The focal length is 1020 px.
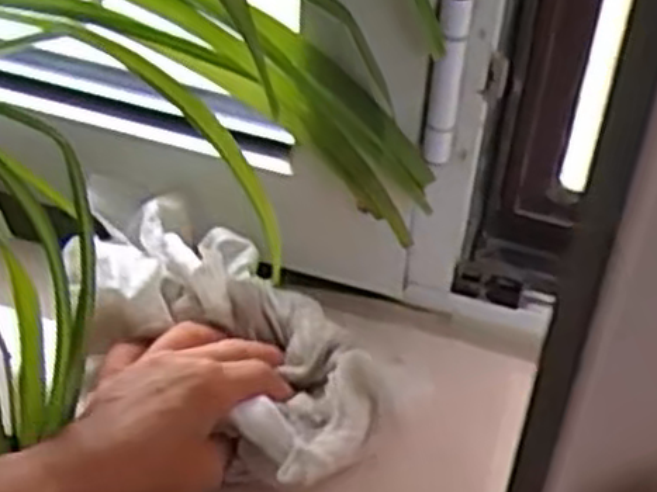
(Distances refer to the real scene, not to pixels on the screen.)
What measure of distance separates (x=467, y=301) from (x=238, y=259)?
0.135 m

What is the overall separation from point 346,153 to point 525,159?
13.3 cm

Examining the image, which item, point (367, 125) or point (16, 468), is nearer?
point (16, 468)

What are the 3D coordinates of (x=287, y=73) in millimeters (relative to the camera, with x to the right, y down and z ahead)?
(-19, -82, 492)

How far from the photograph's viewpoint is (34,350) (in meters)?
0.490

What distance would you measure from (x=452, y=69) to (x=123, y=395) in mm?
210

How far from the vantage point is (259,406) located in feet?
1.614

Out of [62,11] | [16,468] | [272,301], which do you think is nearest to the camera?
[16,468]

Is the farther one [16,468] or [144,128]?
[144,128]

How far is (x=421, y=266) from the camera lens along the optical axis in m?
0.581

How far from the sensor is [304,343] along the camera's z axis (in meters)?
0.547

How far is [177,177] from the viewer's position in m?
0.598

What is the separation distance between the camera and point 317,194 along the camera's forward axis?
1.910 feet

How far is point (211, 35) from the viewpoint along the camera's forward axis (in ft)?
1.592

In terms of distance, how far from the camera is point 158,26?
1.606 ft

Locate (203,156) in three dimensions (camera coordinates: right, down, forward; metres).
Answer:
(-0.069, -0.050, 0.587)

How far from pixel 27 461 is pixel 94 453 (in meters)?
0.028

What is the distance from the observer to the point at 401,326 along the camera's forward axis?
23.82 inches

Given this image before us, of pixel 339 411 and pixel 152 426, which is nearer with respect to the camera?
pixel 152 426

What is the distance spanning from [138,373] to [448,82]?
196 mm

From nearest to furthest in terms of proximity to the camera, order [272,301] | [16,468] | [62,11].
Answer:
[16,468] → [62,11] → [272,301]

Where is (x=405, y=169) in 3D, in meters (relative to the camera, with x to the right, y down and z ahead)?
(0.038, -0.038, 0.507)

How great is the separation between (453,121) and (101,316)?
0.203 m
